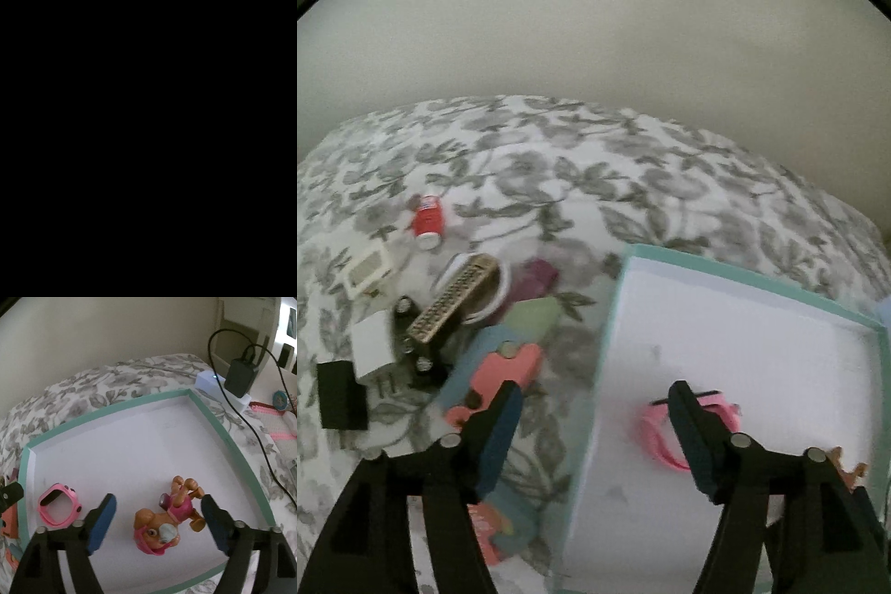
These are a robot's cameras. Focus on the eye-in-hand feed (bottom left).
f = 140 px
The camera sees the teal-rimmed white box at (227, 439) at a depth of 160 millimeters.
In this image, the depth of point (100, 436) is roughly 199 millimeters.
Point (56, 431) lies at a distance from the teal-rimmed white box at (227, 439) of about 246 millimeters.
